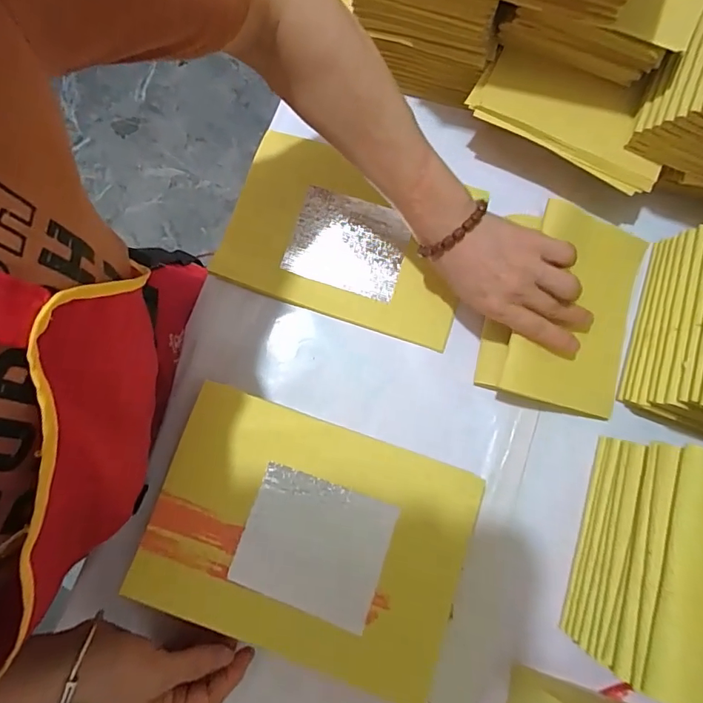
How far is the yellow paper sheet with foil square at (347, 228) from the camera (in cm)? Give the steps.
Edges: (224, 233), (455, 314)
True size ≈ 22.9 cm
Size in pixels = sqrt((455 - 224)^2 + (314 - 233)^2) = 245 px
Focal length ≈ 490 px
Distance from the camera = focal length * true size / size in pixels = 490 * 22.9 / 245 = 45.8 cm
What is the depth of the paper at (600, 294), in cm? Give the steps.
Edges: (592, 215), (537, 403)
True size ≈ 16.5 cm
Size in pixels = sqrt((592 - 537)^2 + (403 - 215)^2) = 196 px
Distance from the camera = focal length * true size / size in pixels = 490 * 16.5 / 196 = 41.2 cm
